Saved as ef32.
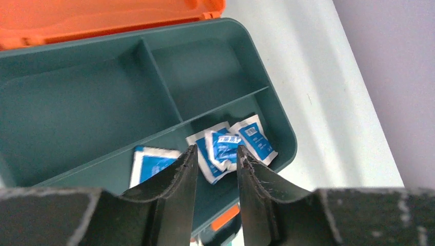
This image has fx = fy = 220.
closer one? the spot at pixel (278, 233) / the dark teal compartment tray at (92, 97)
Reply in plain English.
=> The spot at pixel (278, 233) is in front.
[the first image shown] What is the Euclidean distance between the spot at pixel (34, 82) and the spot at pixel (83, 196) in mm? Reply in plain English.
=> Around 161 millimeters, point to point.
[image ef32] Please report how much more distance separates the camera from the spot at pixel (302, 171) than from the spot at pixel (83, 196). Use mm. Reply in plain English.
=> Looks like 371 millimeters.
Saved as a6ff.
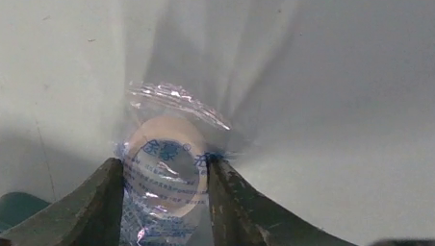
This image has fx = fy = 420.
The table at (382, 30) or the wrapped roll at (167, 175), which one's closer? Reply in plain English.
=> It's the table.
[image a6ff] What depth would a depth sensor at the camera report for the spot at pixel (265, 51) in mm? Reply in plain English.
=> It's 127 millimeters away.
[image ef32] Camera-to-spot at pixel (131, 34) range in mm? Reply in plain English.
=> Maybe 166 millimeters.
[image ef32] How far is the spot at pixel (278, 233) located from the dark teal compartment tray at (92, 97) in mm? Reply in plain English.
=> About 161 millimeters, straight-line.
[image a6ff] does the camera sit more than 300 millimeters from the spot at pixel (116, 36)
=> no
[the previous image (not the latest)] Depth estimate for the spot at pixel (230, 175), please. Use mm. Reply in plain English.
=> 202 millimeters or so.
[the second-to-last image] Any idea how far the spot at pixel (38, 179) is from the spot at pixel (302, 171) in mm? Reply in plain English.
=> 382 millimeters
